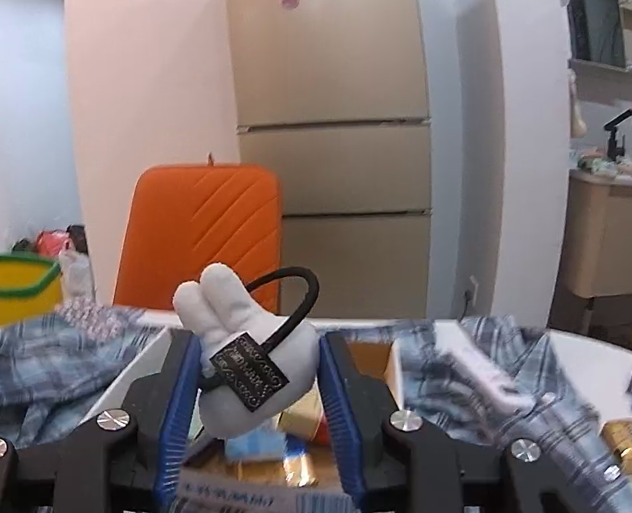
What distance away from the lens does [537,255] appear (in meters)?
1.21

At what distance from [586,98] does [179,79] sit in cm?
175.3

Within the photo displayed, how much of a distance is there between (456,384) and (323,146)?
0.83m

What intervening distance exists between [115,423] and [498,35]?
1312 mm

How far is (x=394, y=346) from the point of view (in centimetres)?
38.8

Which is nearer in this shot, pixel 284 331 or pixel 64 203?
pixel 284 331

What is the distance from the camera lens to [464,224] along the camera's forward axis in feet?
5.30

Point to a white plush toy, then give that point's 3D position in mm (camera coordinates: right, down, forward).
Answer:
(252, 358), at (-16, 26, 104)

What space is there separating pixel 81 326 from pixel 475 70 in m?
1.41

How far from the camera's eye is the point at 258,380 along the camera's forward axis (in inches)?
4.09

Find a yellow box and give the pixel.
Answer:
[13,290]

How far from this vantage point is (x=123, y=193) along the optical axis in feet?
5.58

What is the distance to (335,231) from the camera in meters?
1.15

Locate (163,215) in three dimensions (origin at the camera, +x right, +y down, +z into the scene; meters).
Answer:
(-0.292, -0.078, 0.755)

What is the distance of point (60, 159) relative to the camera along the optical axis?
2955mm

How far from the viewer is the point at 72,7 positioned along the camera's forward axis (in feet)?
4.61

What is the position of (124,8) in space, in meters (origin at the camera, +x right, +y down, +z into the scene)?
(-0.794, -1.080, 1.412)

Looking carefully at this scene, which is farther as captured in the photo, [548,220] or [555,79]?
[548,220]

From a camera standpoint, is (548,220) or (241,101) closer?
(241,101)
